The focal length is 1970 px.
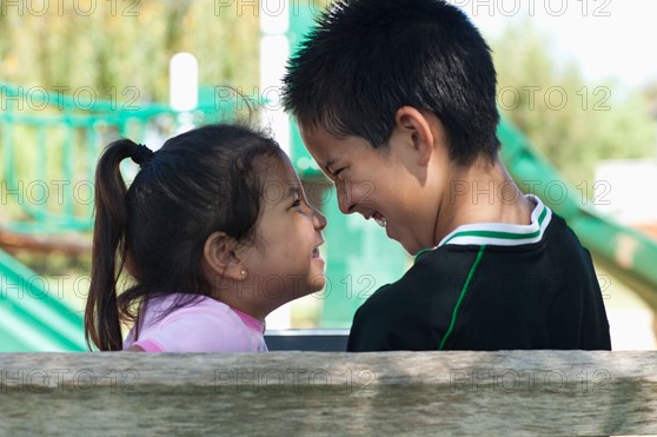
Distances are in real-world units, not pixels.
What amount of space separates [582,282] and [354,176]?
0.45 m

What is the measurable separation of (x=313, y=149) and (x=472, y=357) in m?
1.52

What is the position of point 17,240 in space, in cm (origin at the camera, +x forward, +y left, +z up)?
(2114, 335, -24)

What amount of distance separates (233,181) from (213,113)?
407 inches

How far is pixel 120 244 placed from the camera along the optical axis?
3826 millimetres

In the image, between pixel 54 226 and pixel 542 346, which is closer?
pixel 542 346

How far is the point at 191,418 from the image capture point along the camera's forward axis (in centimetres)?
199

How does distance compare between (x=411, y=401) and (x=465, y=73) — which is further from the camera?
(x=465, y=73)

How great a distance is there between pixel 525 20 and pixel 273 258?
36.1 meters

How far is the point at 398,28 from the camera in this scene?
3476 millimetres

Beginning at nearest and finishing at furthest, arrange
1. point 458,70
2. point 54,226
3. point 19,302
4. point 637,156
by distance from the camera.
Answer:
point 458,70, point 19,302, point 54,226, point 637,156

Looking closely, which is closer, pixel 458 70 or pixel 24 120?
pixel 458 70

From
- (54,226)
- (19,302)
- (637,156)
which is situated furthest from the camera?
(637,156)

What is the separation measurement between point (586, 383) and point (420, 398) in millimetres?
172

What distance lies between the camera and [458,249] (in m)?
2.93

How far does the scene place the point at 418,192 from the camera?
3273 millimetres

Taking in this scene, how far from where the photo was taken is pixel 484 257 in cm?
292

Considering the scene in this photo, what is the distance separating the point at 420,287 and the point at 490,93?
2.44 ft

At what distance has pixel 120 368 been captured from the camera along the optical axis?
198 centimetres

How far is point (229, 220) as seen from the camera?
375 cm

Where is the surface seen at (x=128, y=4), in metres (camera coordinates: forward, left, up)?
(26.92, 2.73, 2.93)

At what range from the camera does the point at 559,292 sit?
10.0 feet

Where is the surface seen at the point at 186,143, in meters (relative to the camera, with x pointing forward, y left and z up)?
(3.84, 0.28, 0.15)
